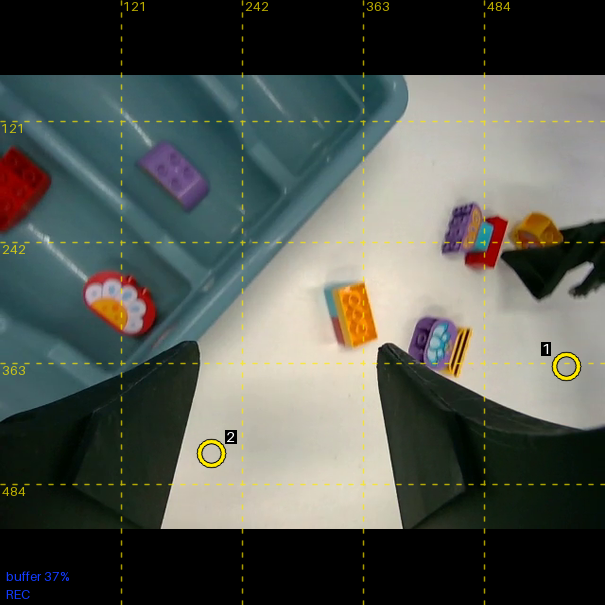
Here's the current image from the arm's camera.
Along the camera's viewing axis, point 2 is 38.5 cm out.
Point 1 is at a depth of 54.1 cm.
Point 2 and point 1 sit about 51.7 cm from each other.
